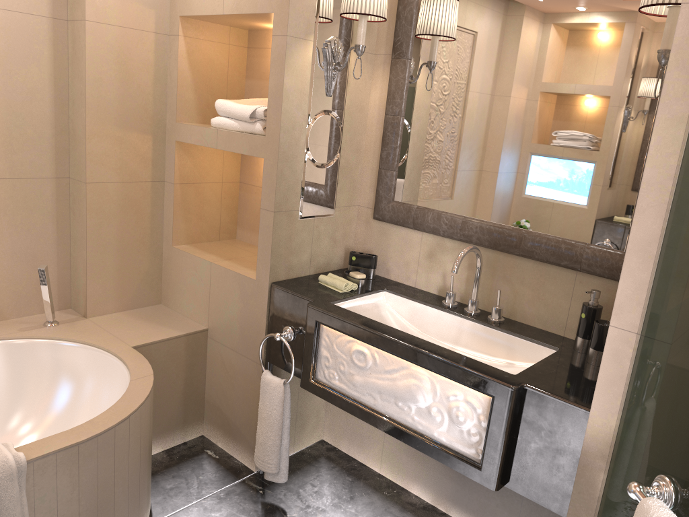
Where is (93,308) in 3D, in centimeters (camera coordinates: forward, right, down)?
(265, -111, 22)

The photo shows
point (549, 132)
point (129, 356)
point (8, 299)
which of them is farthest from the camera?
point (8, 299)

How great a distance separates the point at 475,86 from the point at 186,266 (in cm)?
148

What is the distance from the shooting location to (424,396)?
1.87 meters

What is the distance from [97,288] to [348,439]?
1319 mm

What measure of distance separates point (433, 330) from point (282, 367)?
0.61 m

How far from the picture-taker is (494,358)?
2.11 m

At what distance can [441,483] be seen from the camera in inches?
95.4

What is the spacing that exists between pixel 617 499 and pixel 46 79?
293cm

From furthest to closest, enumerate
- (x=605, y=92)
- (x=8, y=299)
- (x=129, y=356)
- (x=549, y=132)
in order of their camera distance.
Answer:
(x=8, y=299) > (x=129, y=356) > (x=549, y=132) > (x=605, y=92)

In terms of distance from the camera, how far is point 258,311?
242cm

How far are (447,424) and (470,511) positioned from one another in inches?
28.4

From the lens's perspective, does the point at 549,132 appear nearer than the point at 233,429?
Yes

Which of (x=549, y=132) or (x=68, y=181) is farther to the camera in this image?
(x=68, y=181)

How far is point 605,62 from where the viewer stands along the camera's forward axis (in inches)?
73.9

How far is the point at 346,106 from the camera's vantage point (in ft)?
8.01

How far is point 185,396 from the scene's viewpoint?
105 inches

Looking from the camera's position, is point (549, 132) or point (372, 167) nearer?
point (549, 132)

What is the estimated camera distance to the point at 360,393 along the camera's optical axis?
2.06 metres

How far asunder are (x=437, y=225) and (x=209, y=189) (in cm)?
116

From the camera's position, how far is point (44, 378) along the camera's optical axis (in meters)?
2.40

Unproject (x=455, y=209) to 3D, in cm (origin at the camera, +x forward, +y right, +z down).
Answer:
(230, 43, -19)

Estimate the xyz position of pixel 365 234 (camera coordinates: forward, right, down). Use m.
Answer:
(2.64, 0.09, -0.11)
